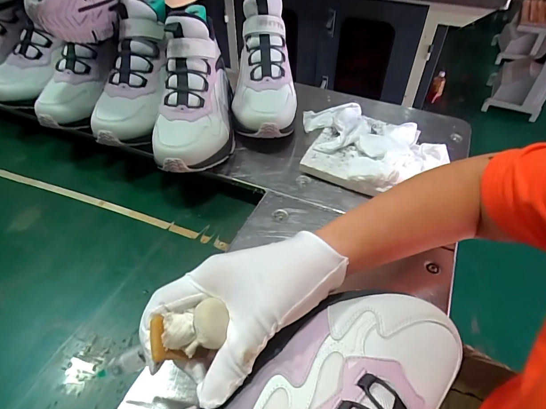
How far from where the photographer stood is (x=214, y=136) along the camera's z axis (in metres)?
0.464

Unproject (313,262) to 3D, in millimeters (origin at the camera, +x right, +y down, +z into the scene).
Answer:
(27, 38, 231)

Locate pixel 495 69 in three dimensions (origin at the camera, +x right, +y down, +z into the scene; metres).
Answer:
(1.412, -0.854, 2.216)

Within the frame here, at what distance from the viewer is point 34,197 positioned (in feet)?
1.652

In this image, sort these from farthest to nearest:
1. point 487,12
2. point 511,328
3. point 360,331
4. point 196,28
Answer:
point 487,12, point 511,328, point 196,28, point 360,331

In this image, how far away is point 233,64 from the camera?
75.89 inches

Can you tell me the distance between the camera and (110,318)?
1.221 ft

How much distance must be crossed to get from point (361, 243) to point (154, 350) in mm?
156

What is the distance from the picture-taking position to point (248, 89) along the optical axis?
1.701 feet

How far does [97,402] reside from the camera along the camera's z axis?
0.310 m

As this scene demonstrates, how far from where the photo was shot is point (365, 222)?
0.864 ft

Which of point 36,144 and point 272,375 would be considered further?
point 36,144

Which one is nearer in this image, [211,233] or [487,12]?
[211,233]

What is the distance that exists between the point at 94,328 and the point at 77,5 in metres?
0.383

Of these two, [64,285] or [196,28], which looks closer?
[64,285]

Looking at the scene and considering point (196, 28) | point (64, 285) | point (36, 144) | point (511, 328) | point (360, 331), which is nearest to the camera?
point (360, 331)

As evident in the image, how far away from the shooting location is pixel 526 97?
1.841 meters

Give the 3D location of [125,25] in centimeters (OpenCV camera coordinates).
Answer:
(-20.6, -25.1, 49.2)

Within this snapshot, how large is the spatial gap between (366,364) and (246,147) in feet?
1.233

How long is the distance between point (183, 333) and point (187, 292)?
25 millimetres

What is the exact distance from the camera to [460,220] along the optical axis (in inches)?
12.27

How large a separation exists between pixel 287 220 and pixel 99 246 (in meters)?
0.237

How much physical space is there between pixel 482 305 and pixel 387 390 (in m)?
1.030
